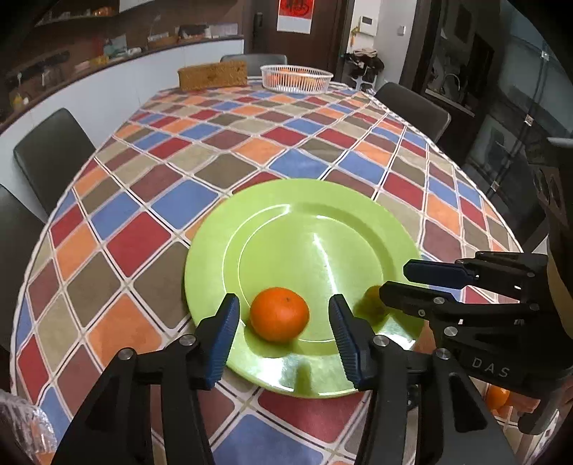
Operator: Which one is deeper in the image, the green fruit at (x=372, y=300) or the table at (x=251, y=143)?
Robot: the table
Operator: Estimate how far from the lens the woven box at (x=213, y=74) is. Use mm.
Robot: 579 millimeters
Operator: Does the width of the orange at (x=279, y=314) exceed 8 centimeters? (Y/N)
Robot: N
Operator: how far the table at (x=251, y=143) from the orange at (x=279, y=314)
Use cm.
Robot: 30.0 centimeters
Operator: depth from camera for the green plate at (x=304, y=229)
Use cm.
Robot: 22.1 centimeters
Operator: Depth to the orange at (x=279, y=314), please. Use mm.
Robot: 133 millimeters
